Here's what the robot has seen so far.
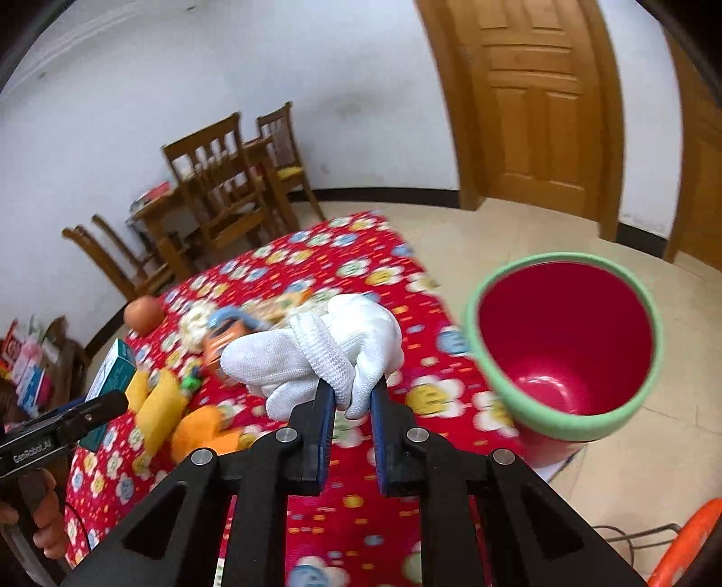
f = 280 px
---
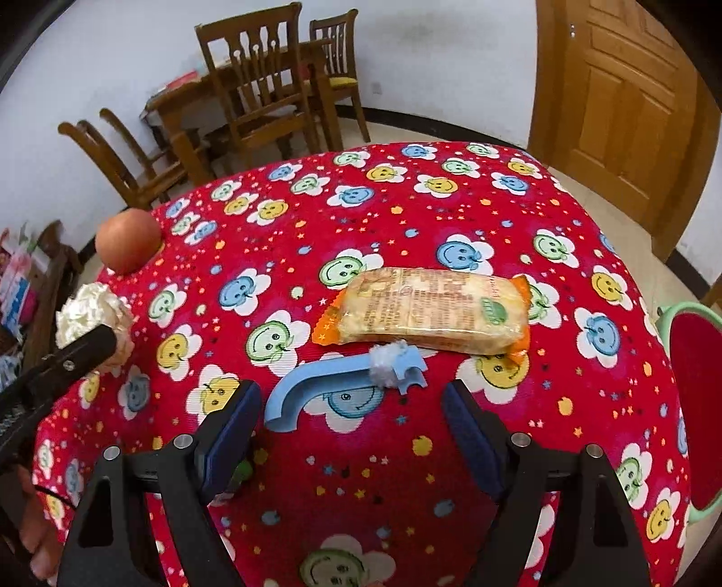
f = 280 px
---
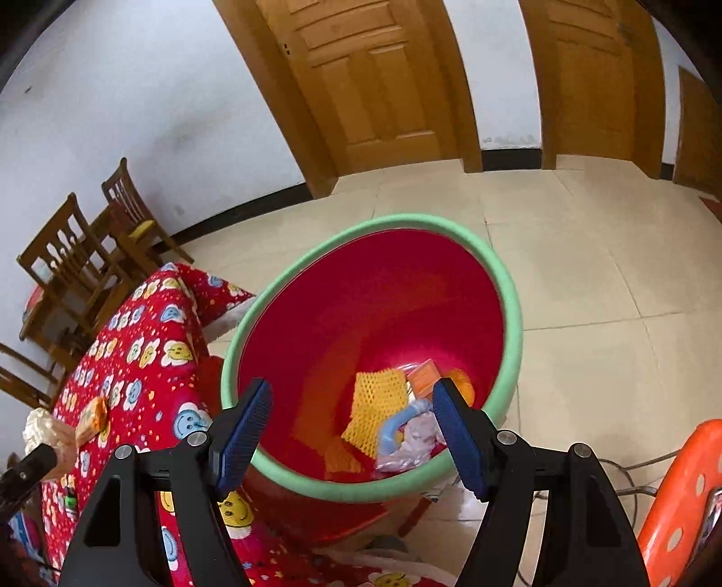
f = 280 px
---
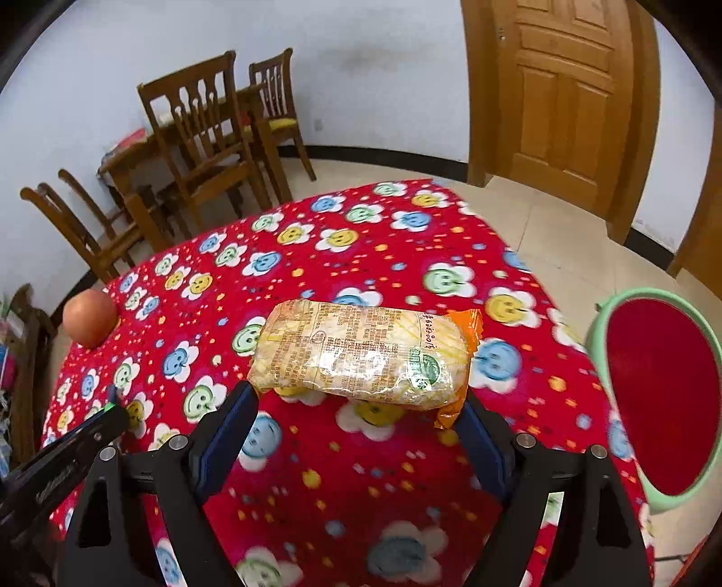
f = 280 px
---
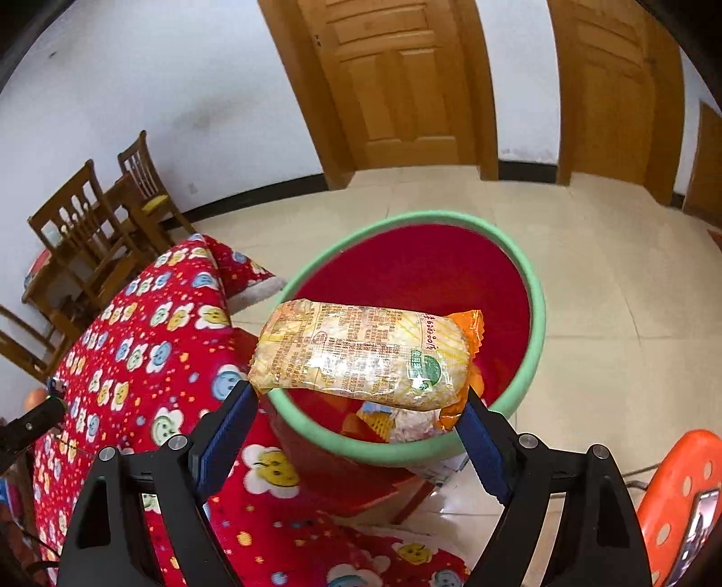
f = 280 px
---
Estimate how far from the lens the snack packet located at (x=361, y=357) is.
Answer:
Approximately 3.9 in.
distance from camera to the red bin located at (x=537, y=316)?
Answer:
Around 6.7 in.
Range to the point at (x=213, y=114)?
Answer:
Maybe 49.3 in.
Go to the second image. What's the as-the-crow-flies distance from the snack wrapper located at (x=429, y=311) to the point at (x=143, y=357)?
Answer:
Around 7.4 in, point to point.
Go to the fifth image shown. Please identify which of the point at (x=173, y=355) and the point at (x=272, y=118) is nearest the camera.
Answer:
The point at (x=173, y=355) is closer to the camera.
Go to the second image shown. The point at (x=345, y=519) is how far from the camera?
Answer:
Approximately 3.6 in.
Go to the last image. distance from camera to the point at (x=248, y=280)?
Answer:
That's 19.6 in.
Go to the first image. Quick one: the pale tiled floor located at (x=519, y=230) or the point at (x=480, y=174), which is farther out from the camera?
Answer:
The point at (x=480, y=174) is further away.
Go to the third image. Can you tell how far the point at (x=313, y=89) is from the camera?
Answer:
I'd estimate 47.3 in.
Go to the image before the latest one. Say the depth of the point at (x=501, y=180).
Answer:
55.0 in.
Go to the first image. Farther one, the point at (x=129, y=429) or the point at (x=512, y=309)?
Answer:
The point at (x=512, y=309).
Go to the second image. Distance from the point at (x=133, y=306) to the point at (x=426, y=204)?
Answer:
About 10.3 in.
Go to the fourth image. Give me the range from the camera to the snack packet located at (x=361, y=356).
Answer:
Its depth is about 4.0 in.
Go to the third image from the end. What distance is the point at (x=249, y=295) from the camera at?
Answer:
Roughly 20.9 in.
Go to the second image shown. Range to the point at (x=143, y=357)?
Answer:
It's roughly 6.1 in from the lens.
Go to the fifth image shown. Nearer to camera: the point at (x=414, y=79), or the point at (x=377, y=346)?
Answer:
The point at (x=377, y=346) is closest.
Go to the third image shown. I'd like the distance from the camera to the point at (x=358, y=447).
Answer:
Looks like 13.8 in.
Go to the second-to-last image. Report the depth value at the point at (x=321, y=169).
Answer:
Close to 71.3 in.
